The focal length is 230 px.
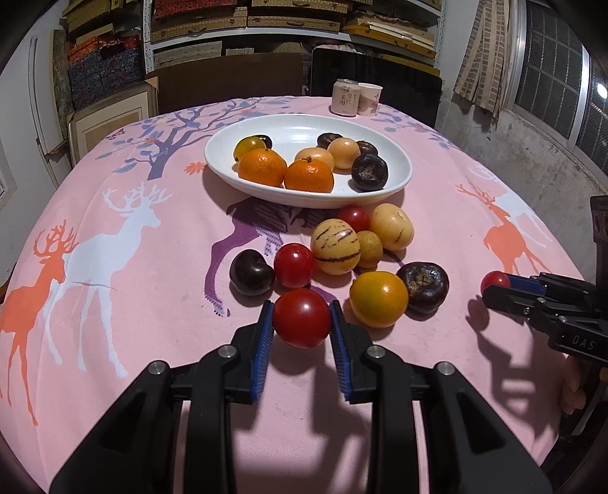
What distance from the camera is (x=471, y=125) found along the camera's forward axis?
1.13 meters

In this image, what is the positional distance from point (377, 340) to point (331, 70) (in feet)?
4.53

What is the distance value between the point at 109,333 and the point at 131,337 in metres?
0.02

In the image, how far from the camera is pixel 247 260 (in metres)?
0.15

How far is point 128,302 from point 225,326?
82mm

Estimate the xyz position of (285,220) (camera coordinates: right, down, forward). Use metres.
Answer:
(-0.014, -0.027, 0.216)

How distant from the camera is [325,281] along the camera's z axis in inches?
6.85

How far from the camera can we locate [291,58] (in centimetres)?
99.0

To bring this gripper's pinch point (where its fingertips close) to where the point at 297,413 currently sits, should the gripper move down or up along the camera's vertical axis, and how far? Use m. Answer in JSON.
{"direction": "down", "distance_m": 0.058}

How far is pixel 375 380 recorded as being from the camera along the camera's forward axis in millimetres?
66

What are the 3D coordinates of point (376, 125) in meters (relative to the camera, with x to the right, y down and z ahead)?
(0.172, -0.284, 0.457)

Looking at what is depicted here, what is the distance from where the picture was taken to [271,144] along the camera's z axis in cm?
27.7

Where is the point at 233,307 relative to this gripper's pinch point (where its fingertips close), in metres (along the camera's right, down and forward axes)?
(-0.046, 0.005, 0.023)

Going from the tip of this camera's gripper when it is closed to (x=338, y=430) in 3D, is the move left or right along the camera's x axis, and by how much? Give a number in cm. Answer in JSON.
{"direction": "right", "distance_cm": 2.2}

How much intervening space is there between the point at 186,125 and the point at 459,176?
0.55 meters

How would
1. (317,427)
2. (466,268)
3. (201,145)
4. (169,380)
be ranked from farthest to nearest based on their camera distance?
(201,145), (466,268), (317,427), (169,380)

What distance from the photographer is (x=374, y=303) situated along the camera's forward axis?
5.16 inches

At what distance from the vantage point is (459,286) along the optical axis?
174mm

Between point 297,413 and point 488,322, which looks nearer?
point 297,413

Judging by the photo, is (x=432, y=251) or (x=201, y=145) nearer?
(x=432, y=251)

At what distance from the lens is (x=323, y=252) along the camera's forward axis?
0.16 m

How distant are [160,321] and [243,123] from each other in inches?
11.82

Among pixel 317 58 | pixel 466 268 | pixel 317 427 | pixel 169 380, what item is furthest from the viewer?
pixel 317 58

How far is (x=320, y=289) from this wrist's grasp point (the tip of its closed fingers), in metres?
0.04

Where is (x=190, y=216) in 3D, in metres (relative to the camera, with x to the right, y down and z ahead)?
(-0.109, -0.034, 0.212)

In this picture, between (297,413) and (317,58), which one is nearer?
(297,413)

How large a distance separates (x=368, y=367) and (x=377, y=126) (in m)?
0.52
